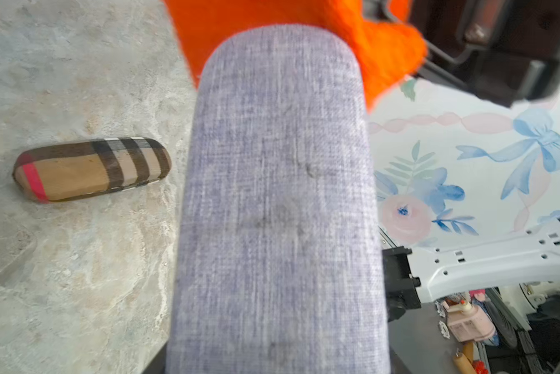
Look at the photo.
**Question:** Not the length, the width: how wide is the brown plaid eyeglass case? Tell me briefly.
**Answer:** Looks like 5.9 cm.

